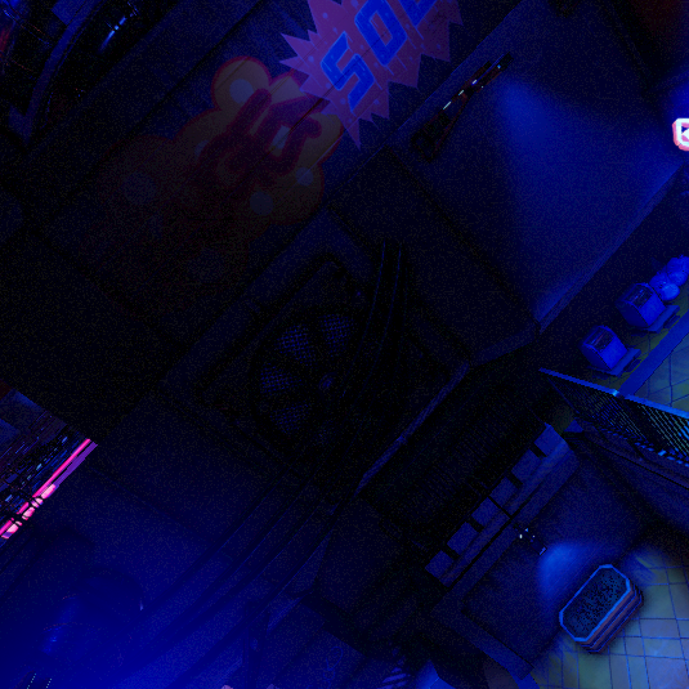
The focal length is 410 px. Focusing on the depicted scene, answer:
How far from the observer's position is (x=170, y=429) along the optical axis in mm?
9432

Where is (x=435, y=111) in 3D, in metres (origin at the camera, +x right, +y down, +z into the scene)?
(1.91, -4.80, 8.54)

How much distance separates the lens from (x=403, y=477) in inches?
487

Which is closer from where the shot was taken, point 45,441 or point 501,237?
point 501,237

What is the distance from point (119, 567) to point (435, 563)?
746 cm

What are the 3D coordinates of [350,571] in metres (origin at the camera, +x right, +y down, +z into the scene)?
(0.22, 6.88, 12.31)

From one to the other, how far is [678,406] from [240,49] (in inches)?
526

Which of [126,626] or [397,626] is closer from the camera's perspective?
[126,626]

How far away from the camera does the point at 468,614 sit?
1110 cm

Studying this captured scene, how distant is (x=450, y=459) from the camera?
12624 millimetres

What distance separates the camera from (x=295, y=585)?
31.7 feet

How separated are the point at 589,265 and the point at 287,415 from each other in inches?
321

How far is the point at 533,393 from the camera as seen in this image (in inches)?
508

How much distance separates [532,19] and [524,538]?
11983 mm

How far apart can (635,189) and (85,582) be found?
1447 cm

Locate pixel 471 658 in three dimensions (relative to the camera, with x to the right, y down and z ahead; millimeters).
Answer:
(4253, 10442, 13239)

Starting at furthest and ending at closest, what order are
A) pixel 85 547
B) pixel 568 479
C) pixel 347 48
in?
pixel 568 479 > pixel 347 48 > pixel 85 547

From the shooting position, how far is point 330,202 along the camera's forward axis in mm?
9695

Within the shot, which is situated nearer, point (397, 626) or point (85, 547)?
point (85, 547)

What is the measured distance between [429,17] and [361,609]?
16.7 metres

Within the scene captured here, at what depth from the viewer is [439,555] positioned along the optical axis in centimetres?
1068

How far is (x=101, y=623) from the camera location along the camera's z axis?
7480 millimetres

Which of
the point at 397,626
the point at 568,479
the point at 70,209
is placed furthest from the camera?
the point at 397,626
